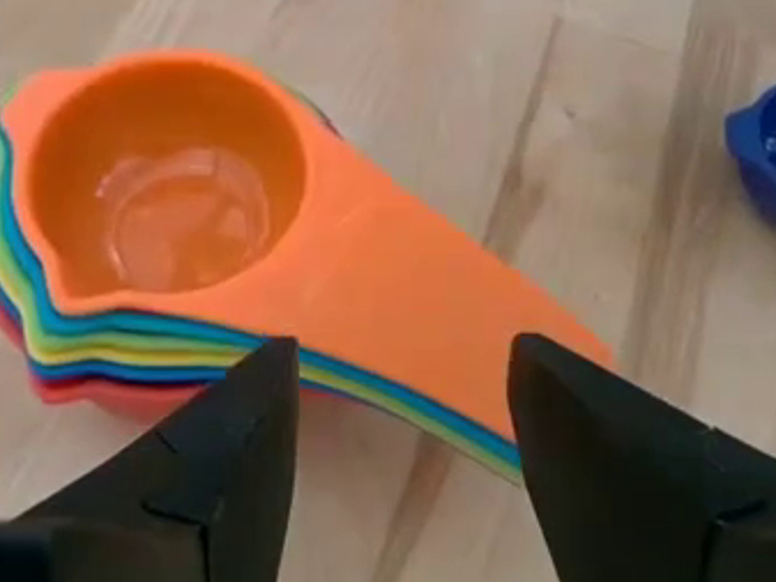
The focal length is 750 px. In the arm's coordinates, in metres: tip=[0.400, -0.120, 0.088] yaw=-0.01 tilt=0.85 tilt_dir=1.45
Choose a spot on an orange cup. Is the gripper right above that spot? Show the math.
Orange cup: at (206, 215)
Where the gripper would land: (340, 492)
Gap right in the image ≈ -0.035 m
Gap up in the image ≈ 0.048 m
Image right, in the arm's axes = (cos(yaw), sin(yaw)) = (cos(-0.01), sin(-0.01)) = (1.000, -0.010)
Image up, in the arm's axes = (-sin(yaw), cos(yaw)) = (0.010, 1.000)
Move = gap right · image right + gap up · image up = -0.035 · (1.000, -0.010) + 0.048 · (0.010, 1.000) = (-0.035, 0.048) m
New position = tip + move = (0.400, -0.120) + (-0.035, 0.048) = (0.365, -0.072) m
Length of the move = √((-0.035)² + 0.048²) = 0.059 m
Lined up (within 0.02 m)? 0.059 ≥ 0.02, so no
